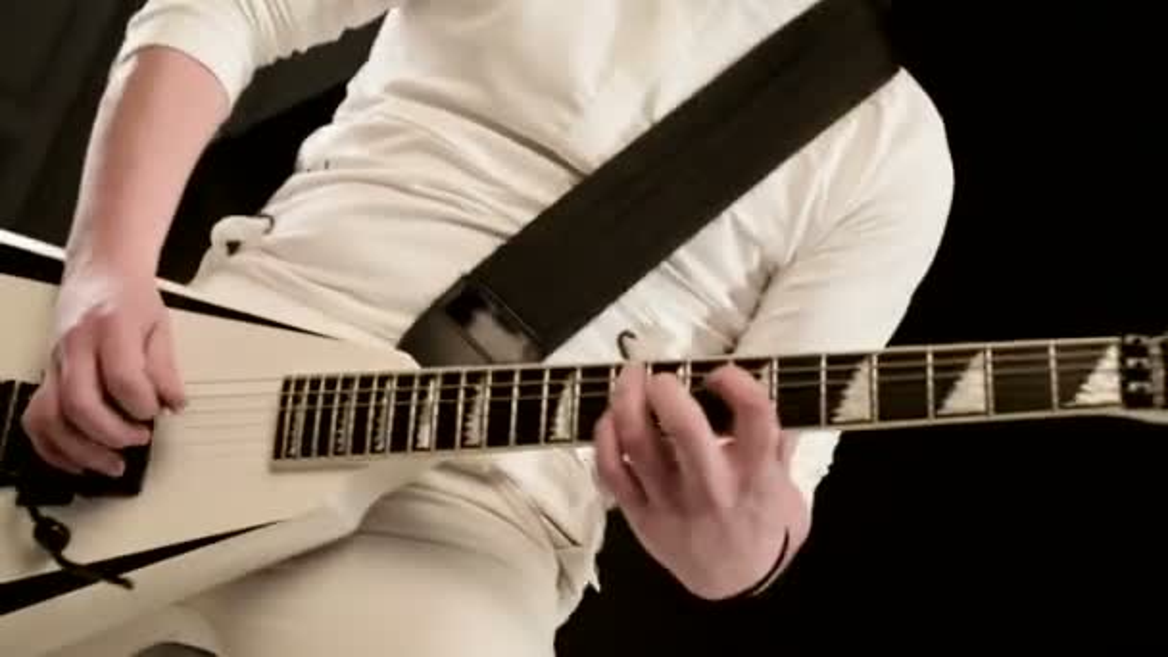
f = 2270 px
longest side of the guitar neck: 0.47 meters
